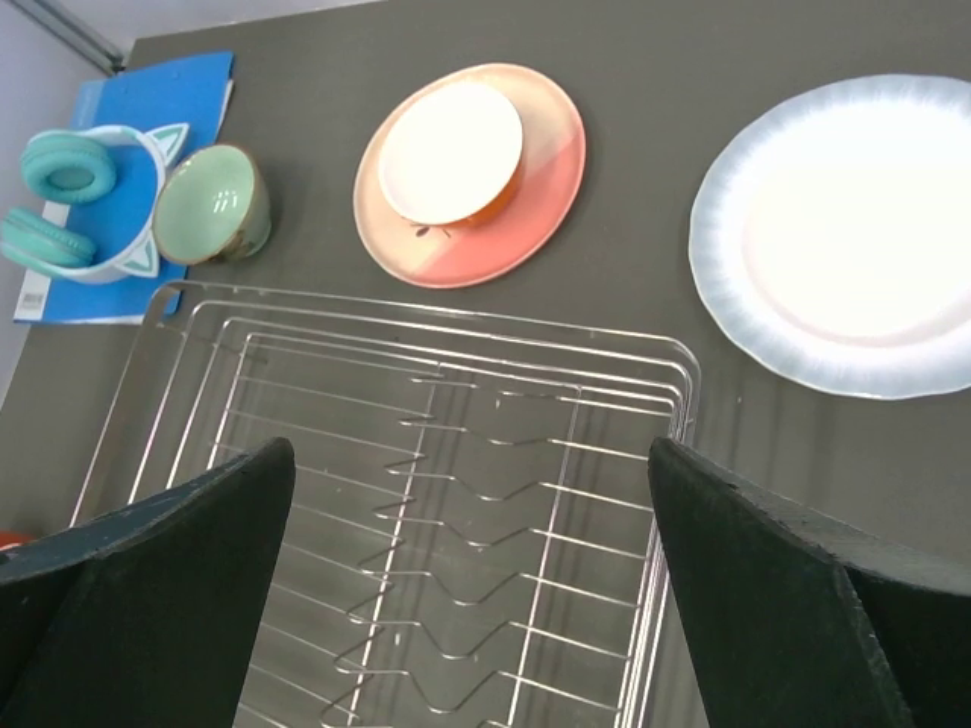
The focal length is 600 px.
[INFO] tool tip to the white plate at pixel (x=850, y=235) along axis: 22.3 centimeters
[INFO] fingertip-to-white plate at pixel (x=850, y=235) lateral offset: right: 23.6 centimeters
